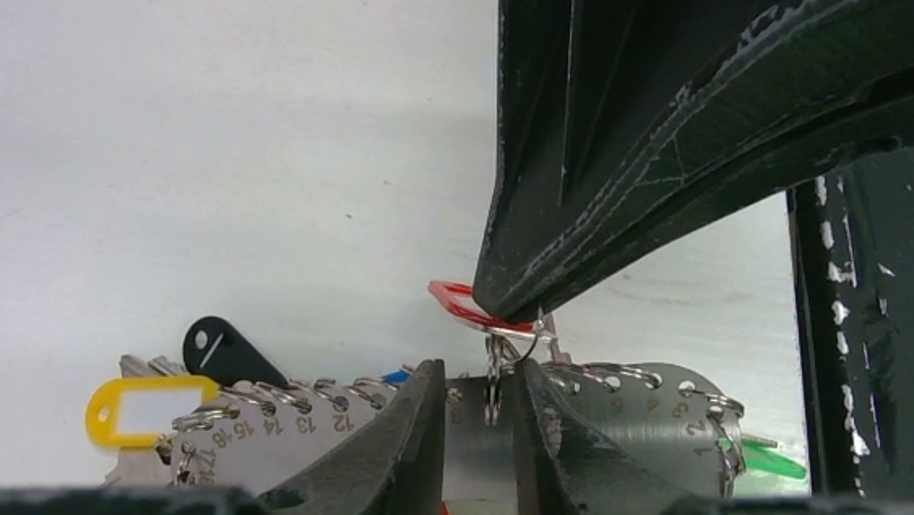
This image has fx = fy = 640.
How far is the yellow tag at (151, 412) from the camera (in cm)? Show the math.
Actual span ≈ 2.2 cm
Opposite edges: (150, 377), (153, 443)
Span in the image = √((153 - 150)² + (443 - 377)²) = 66 px
Depth = focal length · actual span / span in the image = 640 · 2.2 / 66 = 21.3 cm
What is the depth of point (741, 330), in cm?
22.8
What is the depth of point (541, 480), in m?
0.082
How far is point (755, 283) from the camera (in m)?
0.237
